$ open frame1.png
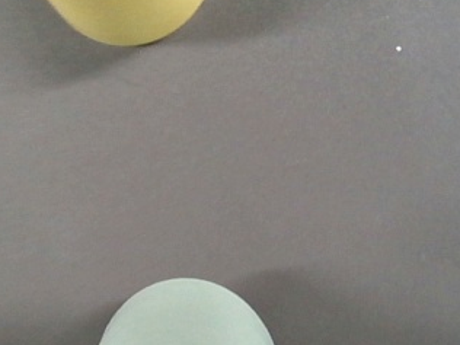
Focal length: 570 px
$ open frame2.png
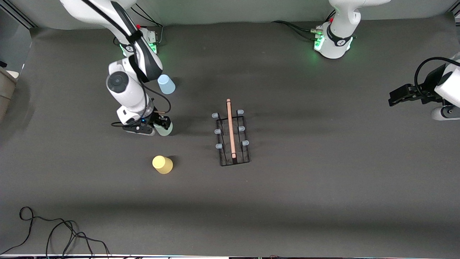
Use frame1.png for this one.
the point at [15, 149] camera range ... 25 cm
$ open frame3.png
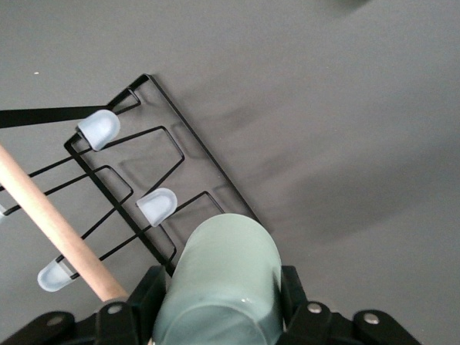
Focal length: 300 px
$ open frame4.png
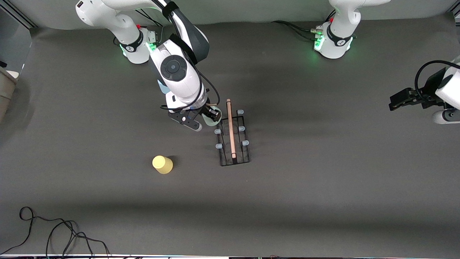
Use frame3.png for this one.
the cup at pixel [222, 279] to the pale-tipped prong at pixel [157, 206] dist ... 9 cm
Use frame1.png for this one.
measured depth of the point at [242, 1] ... 25 cm
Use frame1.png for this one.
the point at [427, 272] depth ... 26 cm
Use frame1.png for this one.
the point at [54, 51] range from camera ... 25 cm
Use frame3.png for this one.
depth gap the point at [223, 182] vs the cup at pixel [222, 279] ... 22 cm
